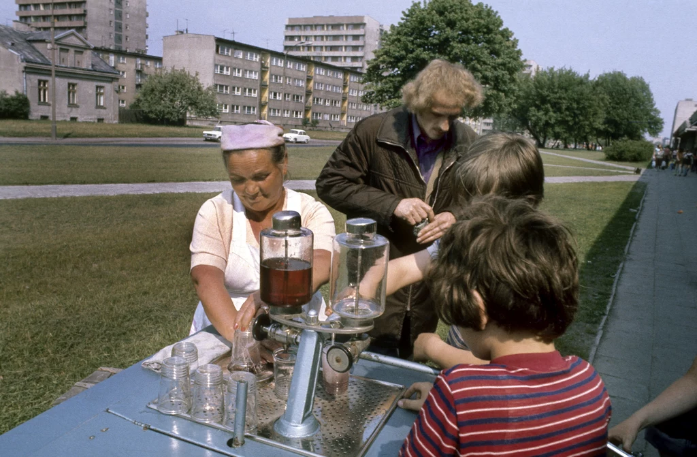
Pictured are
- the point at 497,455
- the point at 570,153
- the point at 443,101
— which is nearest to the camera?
the point at 497,455

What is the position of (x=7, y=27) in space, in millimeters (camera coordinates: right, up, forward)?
(-14272, 8395, 22859)

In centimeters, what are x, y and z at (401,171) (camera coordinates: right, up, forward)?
(25, 27, 258)

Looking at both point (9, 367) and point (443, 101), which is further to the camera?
point (9, 367)

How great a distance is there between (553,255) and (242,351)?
0.88 meters

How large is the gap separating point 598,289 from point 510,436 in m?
5.34

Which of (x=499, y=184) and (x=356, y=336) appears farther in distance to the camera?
(x=499, y=184)

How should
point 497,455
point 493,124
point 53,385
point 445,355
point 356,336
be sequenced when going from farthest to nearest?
point 493,124 > point 53,385 > point 445,355 > point 356,336 > point 497,455

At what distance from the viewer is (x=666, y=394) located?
153 centimetres

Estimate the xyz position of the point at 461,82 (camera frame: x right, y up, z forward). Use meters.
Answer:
(0.52, 0.67, 2.49)

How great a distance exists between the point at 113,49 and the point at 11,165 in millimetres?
66813

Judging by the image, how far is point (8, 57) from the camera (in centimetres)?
2359

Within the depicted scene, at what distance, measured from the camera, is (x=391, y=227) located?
2502 mm

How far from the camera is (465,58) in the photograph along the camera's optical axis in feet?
115

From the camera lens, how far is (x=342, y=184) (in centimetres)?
268

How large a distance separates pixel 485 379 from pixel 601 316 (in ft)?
14.7

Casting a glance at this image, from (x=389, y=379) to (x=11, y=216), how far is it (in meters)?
8.22

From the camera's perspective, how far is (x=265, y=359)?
1581 mm

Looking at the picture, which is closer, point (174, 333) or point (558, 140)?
point (174, 333)

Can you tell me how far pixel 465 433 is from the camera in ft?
3.23

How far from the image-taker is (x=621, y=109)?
60.9 m

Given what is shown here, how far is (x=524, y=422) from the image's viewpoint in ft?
3.32

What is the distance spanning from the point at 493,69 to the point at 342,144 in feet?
117
